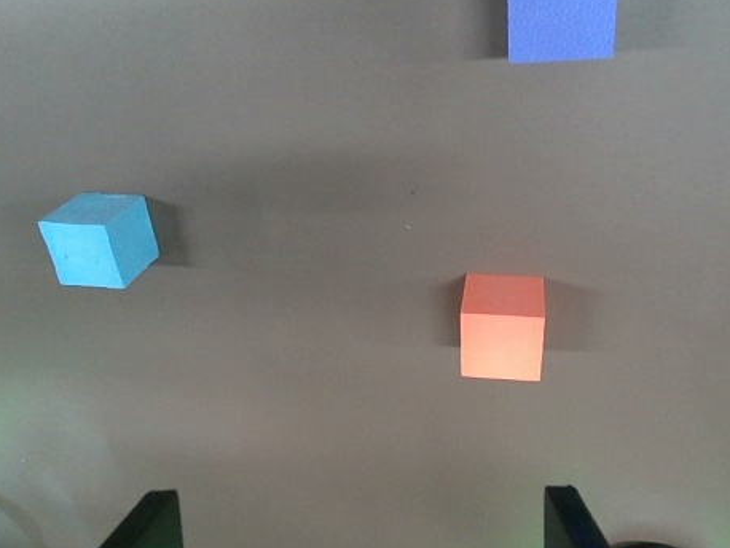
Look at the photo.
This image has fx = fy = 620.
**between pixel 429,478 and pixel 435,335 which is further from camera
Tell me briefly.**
Looks like pixel 429,478.

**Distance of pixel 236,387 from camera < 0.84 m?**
yep

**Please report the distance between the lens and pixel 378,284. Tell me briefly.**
Somewhere near 0.536 m.

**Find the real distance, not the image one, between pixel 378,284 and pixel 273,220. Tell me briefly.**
Just about 0.105 m.

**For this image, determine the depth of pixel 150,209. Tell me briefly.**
About 0.557 m from the camera.

